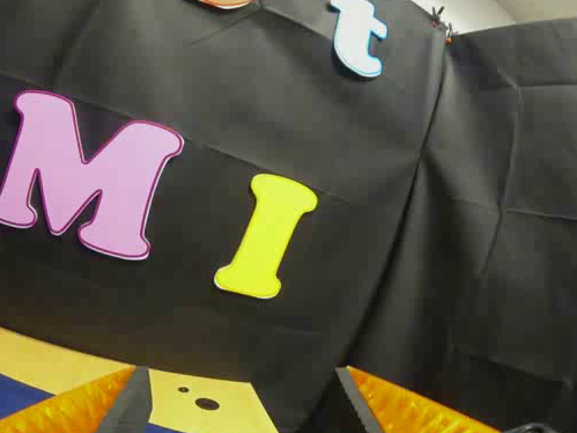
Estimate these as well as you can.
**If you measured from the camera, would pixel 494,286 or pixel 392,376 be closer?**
pixel 494,286

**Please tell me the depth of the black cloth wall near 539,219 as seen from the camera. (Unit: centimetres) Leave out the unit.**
69.9

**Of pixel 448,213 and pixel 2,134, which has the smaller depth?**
pixel 2,134

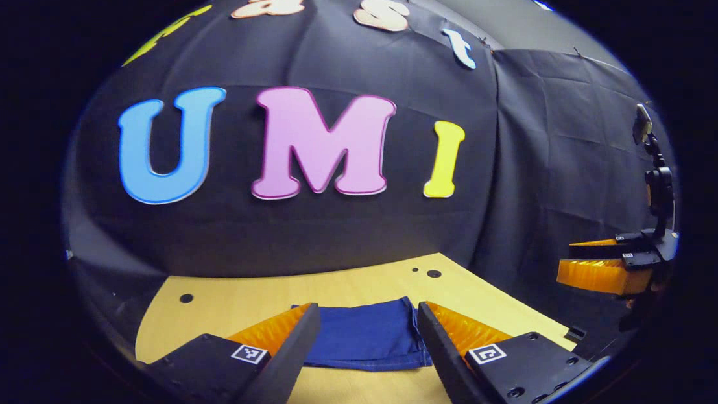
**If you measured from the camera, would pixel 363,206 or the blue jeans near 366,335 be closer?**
blue jeans near 366,335

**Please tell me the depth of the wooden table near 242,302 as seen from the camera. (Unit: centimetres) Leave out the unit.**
44.4

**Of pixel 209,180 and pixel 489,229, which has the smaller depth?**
pixel 209,180

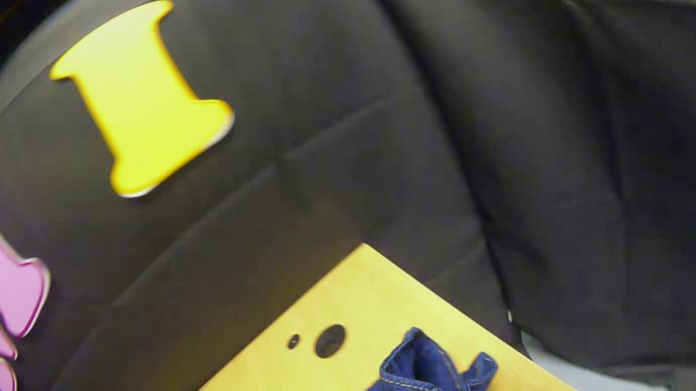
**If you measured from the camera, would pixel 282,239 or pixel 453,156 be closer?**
pixel 282,239

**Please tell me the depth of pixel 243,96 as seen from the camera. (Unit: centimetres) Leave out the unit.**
39.3

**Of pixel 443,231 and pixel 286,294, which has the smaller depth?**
pixel 286,294

